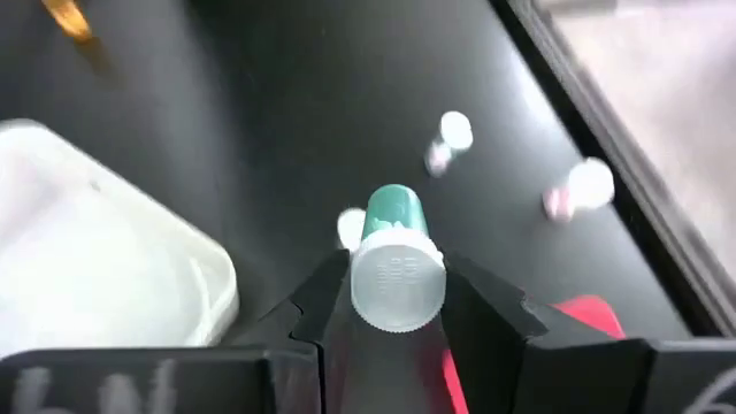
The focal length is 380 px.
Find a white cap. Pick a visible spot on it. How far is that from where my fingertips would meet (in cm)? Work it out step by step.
Where the fingertips would meet: at (401, 266), depth ≈ 10.9 cm
White cap: at (397, 266), depth ≈ 9.5 cm
Ahead = object depth − fingertip depth = 9.5 − 10.9 = -1.4 cm
Right of the fingertips ≈ -0.2 cm
Down from the fingertips ≈ -0.2 cm
Straight-line distance = √(ahead² + right² + down²) = √((-1.4)² + (-0.2)² + (-0.2)²) = 1.4 cm
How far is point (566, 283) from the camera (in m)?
0.346
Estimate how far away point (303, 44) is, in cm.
40.9
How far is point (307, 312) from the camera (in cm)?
6.8
